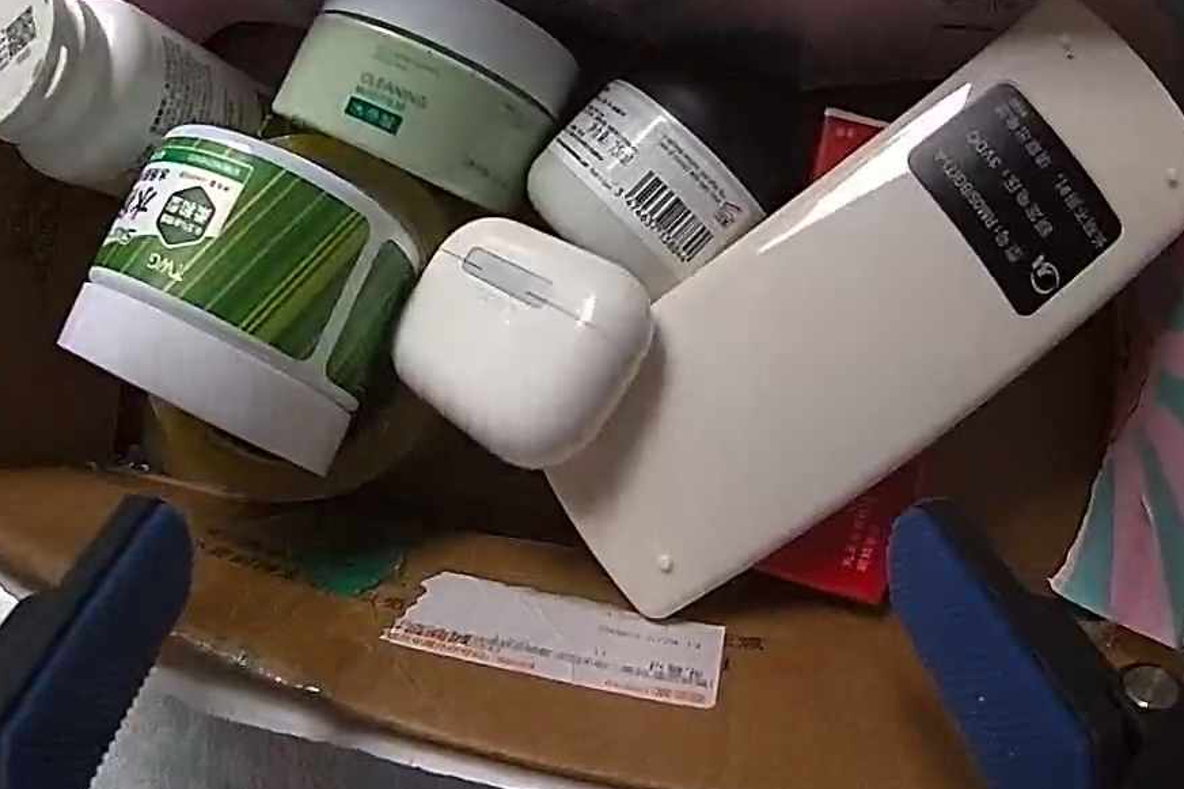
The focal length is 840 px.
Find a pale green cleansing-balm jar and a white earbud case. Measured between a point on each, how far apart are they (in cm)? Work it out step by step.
Pale green cleansing-balm jar: at (424, 78), depth ~ 17.7 cm
White earbud case: at (526, 336), depth ~ 15.8 cm
Offset in the image plane ~ 5.8 cm
Depth offset = 17.7 - 15.8 = 1.9 cm
Total distance = sqrt(offset in the image plane**2 + depth offset**2) = sqrt(5.8**2 + 1.9**2) = 6.1 cm
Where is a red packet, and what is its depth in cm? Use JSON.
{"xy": [845, 539], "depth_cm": 16.1}
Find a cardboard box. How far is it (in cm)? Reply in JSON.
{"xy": [804, 743], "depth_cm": 12.2}
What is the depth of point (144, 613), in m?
0.095
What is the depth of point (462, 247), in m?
0.171
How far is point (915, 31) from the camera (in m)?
0.173
